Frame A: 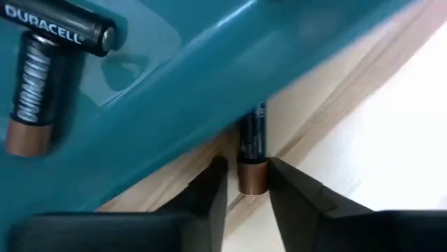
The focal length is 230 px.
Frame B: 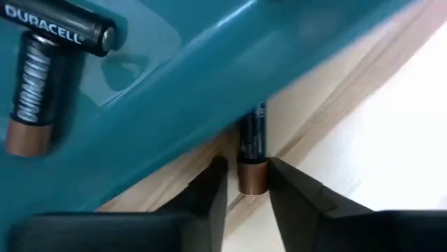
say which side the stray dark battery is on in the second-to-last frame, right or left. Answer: Left
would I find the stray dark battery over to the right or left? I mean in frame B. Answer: Left
